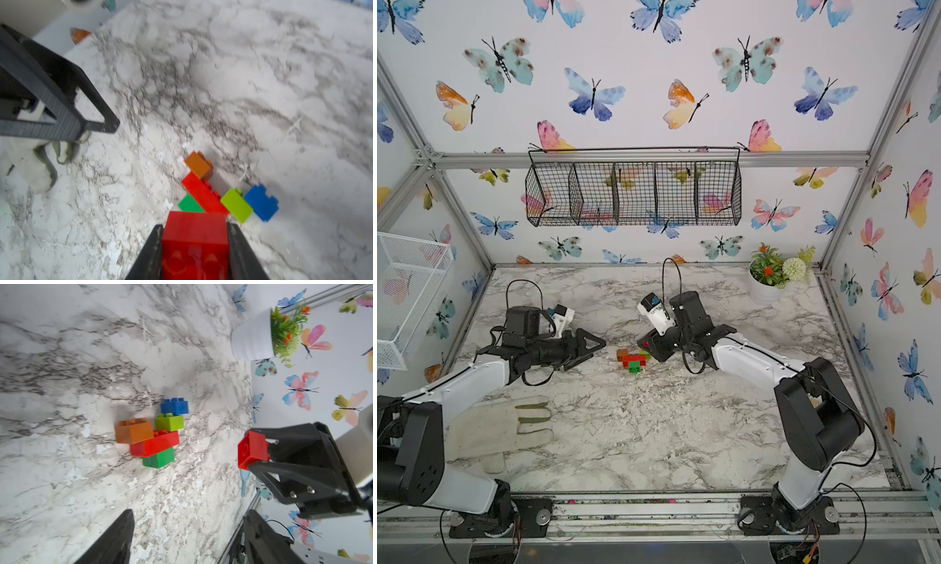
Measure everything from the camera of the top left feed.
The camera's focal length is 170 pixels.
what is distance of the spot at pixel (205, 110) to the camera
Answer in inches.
roughly 11 inches
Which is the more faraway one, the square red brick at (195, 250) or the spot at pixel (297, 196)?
the spot at pixel (297, 196)
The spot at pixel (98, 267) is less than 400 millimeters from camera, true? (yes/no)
yes
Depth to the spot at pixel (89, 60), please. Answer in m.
roughly 0.43 meters
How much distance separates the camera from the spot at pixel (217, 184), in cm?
roughly 23 centimeters
